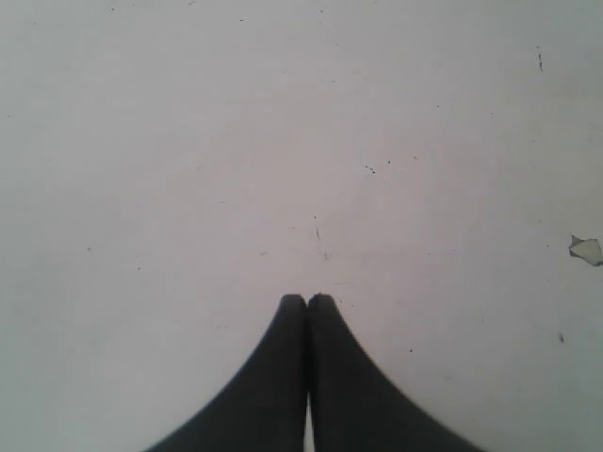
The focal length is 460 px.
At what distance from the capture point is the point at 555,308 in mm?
272

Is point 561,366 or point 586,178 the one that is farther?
point 586,178

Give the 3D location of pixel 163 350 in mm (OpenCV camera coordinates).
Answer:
(-68, 73, 233)

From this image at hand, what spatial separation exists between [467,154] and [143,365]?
0.860 feet

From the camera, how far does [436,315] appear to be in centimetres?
26.0

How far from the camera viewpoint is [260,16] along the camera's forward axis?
0.446m

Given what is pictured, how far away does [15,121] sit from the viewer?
0.325m

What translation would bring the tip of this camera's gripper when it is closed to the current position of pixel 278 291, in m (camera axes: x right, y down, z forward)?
(-0.014, 0.017, 0.141)

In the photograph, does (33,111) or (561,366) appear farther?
(33,111)

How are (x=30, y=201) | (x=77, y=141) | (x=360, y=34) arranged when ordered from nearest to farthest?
(x=30, y=201), (x=77, y=141), (x=360, y=34)

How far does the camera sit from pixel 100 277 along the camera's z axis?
25.5cm

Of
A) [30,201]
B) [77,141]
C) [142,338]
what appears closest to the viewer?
[142,338]

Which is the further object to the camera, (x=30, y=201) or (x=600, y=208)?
(x=600, y=208)

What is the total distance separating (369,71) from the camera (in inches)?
15.97

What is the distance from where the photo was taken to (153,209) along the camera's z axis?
288 mm

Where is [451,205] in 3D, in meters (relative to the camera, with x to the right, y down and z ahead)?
(0.103, 0.000, 0.314)

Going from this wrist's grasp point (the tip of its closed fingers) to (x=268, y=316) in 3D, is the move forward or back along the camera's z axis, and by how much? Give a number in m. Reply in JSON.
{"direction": "forward", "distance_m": 0.131}

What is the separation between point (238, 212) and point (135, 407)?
12.3cm

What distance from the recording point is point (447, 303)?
0.266 meters

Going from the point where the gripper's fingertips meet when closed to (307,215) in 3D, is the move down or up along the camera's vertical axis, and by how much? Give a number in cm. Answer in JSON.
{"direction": "up", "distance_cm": 2.5}

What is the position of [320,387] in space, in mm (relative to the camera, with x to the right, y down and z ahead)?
(3, 30, 77)

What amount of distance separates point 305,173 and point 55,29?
0.261 metres

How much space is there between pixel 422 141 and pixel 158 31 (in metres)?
0.248

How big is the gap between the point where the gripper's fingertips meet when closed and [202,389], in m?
0.127

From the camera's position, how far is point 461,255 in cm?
28.8

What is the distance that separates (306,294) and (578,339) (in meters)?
0.153

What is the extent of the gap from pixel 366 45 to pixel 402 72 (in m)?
0.048
